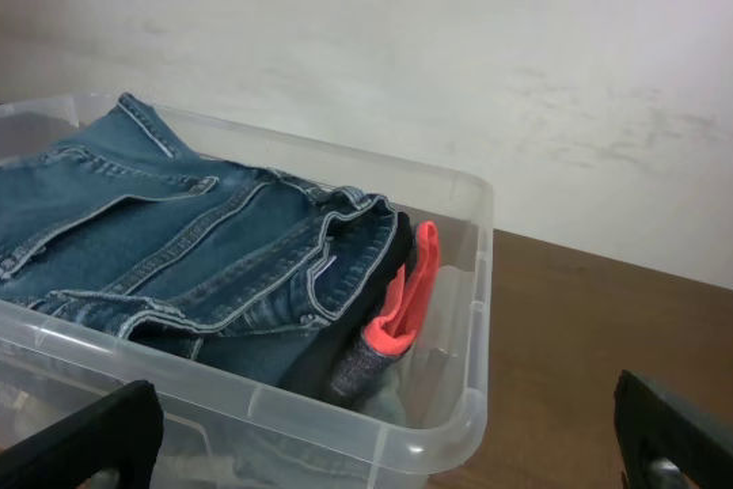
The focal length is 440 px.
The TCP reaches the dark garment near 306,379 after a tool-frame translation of 3.2 cm left, 8.4 cm down and 10.1 cm forward.
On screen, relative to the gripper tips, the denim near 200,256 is higher.
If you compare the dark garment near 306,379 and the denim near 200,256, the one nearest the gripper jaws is the dark garment.
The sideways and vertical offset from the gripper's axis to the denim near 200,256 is 9.9 cm left and 4.2 cm down.
